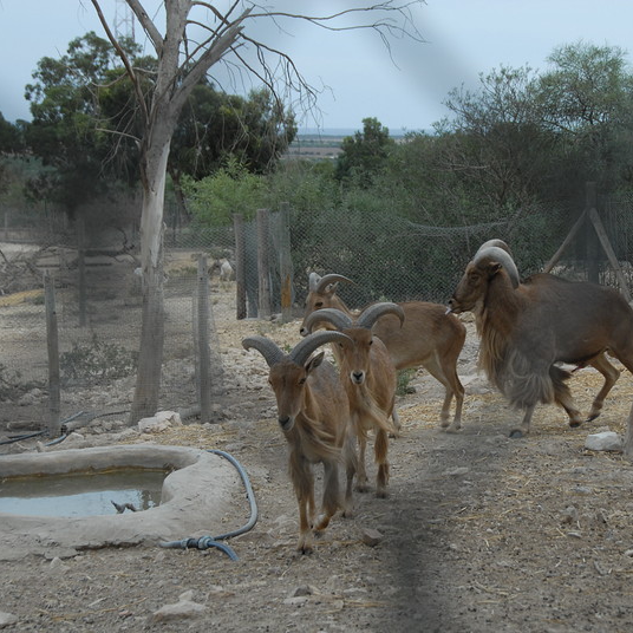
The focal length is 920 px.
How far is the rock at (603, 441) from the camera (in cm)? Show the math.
Edge pixels: (584, 441), (623, 442)
Actual size ~ 26.8 cm
Apparent size = sqrt((623 - 584)**2 + (442 - 441)**2) = 39 px
Depth = focal length * actual size / apparent size = 920 * 26.8 / 39 = 632.2 cm
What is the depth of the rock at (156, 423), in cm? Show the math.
Edge pixels: (136, 428), (180, 415)
Actual size ~ 41.6 cm
Apparent size = sqrt((180 - 136)**2 + (428 - 415)**2) = 46 px
Depth = focal length * actual size / apparent size = 920 * 41.6 / 46 = 832.0 cm
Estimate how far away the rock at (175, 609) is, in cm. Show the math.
Edge pixels: (152, 620), (194, 594)
Actual size ~ 21.4 cm
Apparent size = sqrt((194 - 152)**2 + (620 - 594)**2) = 49 px
Depth = focal length * actual size / apparent size = 920 * 21.4 / 49 = 401.8 cm
